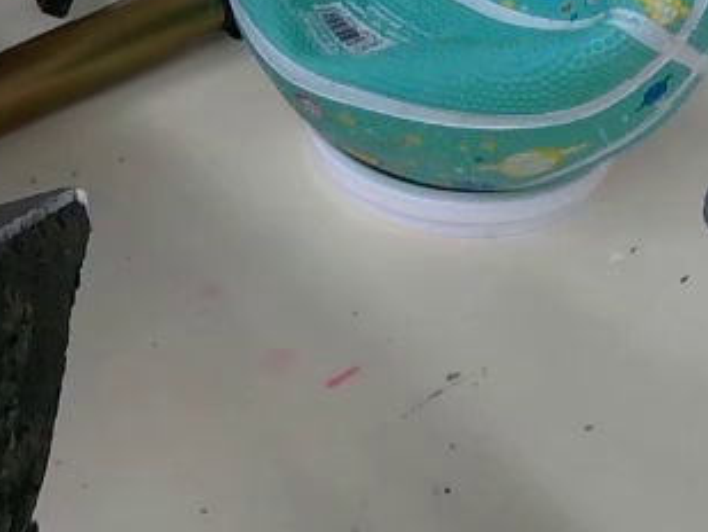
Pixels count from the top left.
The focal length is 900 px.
Prompt: The point at (358, 26) is less than 13 cm from camera, true? Return a boolean.
Response: false

Prompt: Determine the distance from the point at (172, 319) to the point at (553, 72). In centimeters, please.
Response: 13.5 cm

Prompt: Find the distance between the point at (608, 1) and the point at (358, 26). In centimeters, please.
Response: 8.1 cm

Prompt: Does the camera see the point at (172, 319) at a greater distance than the point at (608, 1)? Return a boolean.
Response: true

Prompt: How far from the camera would you say the point at (521, 257) is (centimeters)?
Response: 30.0 cm

Prompt: i need the depth for the point at (266, 407)
In centimeters, please.
Response: 25.5 cm

Prompt: At what distance from the camera does the point at (418, 427) appear (centimeters)?
Response: 25.0 cm

Prompt: Checking: how far is the point at (521, 257) from the point at (418, 427) (centimeters)?
Response: 7.8 cm

